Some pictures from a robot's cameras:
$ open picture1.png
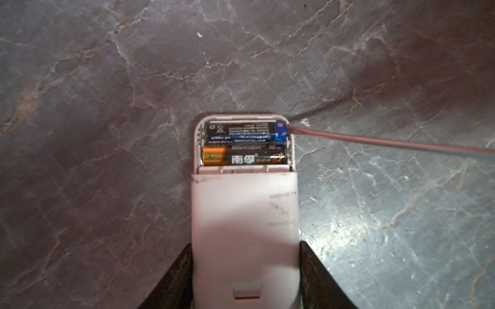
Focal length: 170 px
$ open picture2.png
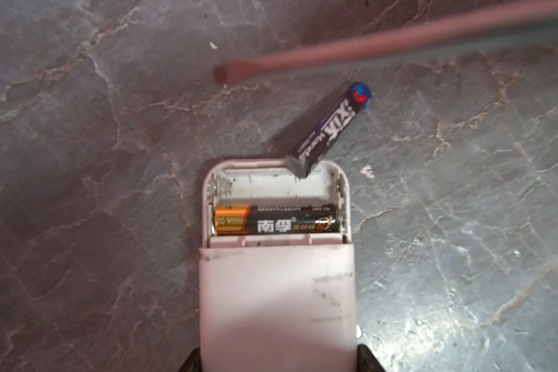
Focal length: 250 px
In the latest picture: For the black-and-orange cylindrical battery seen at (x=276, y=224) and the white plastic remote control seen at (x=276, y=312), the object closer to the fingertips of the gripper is the white plastic remote control.
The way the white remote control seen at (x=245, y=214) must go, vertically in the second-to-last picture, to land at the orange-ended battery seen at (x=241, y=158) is up.
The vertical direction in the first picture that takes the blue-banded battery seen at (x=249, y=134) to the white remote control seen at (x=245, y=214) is down.
